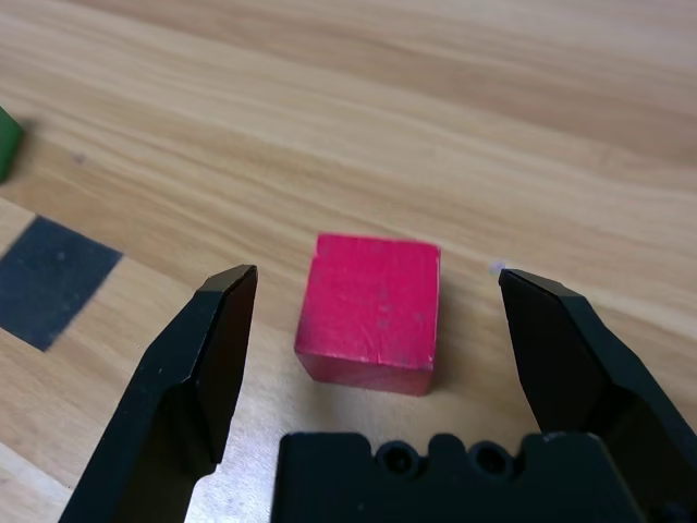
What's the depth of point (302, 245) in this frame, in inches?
7.4 inches

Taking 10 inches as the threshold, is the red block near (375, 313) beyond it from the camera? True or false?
false

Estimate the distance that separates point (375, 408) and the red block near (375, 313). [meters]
0.042 meters

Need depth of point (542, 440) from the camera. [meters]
0.062 meters

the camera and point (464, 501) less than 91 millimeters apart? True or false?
true

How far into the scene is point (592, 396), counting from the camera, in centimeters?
8.2 centimeters

